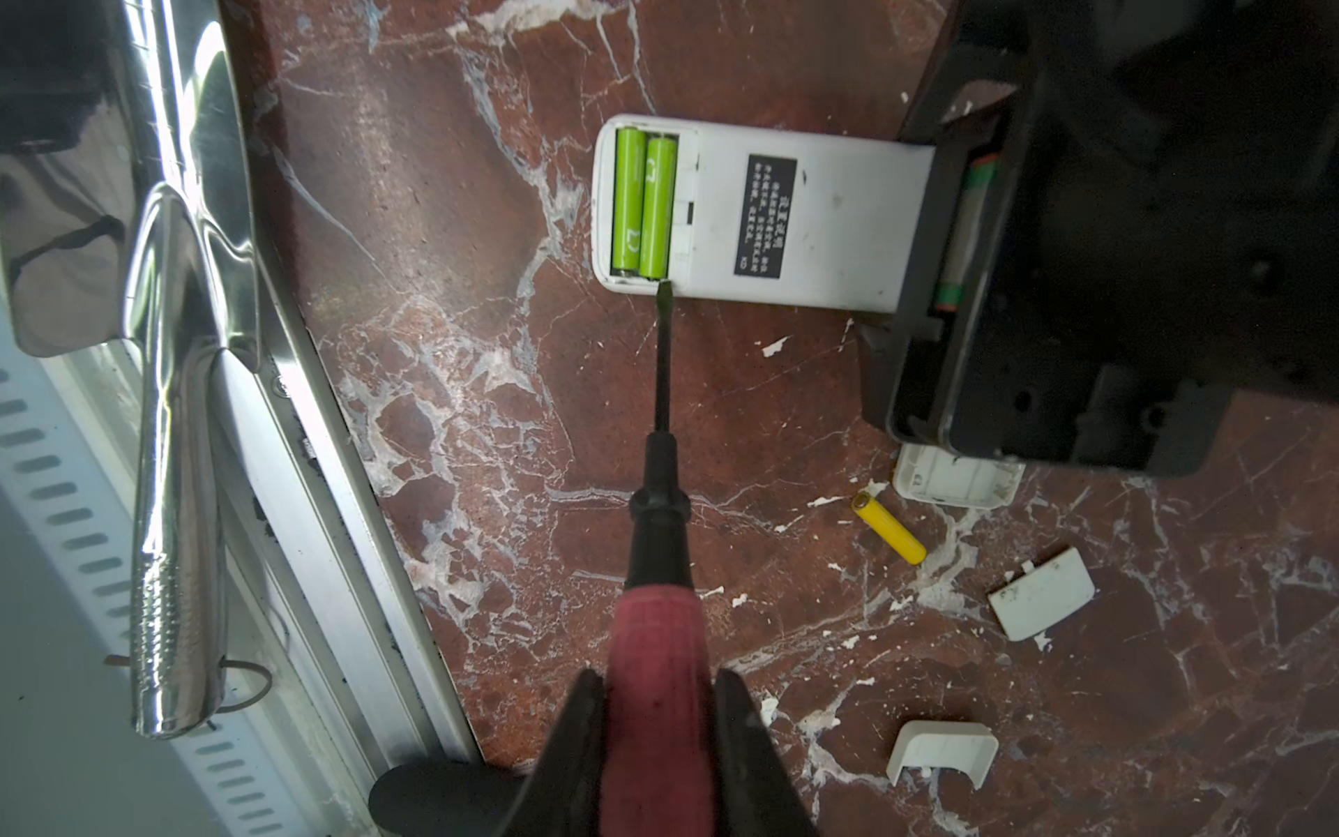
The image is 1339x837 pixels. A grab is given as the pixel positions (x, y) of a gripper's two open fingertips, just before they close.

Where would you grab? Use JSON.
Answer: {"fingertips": [[891, 708], [988, 775]]}

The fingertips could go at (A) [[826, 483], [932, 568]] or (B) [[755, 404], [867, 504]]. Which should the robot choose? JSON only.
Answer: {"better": "A", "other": "finger_hits_object"}

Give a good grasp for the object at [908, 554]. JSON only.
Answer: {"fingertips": [[832, 479], [933, 565]]}

